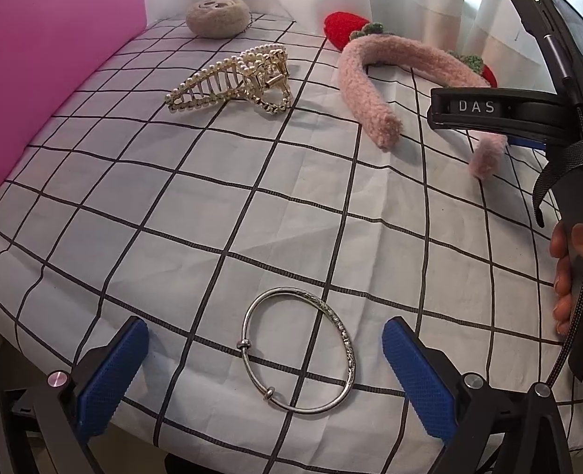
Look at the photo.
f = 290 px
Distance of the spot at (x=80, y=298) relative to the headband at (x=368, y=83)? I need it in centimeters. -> 21.4cm
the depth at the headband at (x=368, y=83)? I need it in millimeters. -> 172mm
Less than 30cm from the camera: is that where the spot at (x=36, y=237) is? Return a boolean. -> True
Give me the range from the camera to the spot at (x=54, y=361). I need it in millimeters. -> 91mm
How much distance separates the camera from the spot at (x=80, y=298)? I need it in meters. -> 0.109m
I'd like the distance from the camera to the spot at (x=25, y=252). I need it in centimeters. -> 11.6cm
